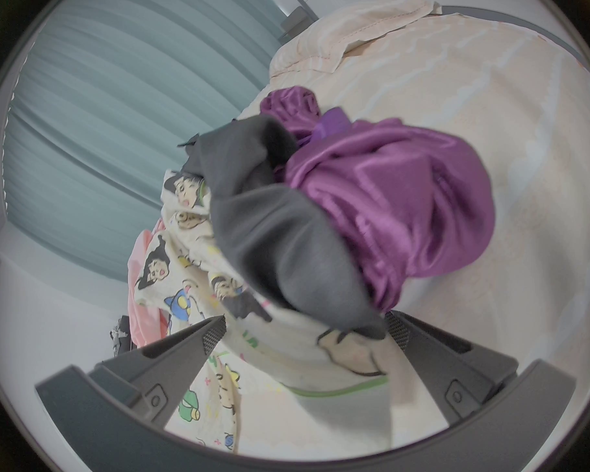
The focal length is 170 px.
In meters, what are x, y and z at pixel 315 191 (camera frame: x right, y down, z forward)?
(0.009, -0.019, 0.069)

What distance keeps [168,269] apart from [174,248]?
2.2cm

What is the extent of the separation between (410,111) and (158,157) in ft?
5.01

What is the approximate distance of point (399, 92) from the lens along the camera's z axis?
0.12 metres

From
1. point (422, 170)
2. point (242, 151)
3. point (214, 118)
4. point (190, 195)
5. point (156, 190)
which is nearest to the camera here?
point (422, 170)

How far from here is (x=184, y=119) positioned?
0.89 m

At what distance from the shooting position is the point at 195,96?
818 millimetres

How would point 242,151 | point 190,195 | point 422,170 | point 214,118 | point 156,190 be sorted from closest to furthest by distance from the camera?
point 422,170, point 242,151, point 190,195, point 214,118, point 156,190

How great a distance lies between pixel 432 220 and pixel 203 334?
11.9cm

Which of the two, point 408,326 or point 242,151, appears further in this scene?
point 242,151

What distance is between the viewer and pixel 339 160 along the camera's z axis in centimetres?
7.0

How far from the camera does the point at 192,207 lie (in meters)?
0.14

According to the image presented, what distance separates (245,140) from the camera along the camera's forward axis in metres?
0.09

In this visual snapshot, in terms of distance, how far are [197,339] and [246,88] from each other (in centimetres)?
137.5

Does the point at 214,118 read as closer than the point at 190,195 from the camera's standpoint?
No

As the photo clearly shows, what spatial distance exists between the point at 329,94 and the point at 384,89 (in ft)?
0.31

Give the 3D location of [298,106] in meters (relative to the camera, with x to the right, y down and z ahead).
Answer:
(0.003, -0.141, 0.155)

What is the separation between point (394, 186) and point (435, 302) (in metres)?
0.06

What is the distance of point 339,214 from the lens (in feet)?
0.21

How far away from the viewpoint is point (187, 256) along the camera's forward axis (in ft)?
0.47

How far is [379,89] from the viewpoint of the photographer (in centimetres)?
14.3

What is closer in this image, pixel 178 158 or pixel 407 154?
pixel 407 154

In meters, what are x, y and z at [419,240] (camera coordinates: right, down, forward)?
(0.052, 0.002, 0.060)
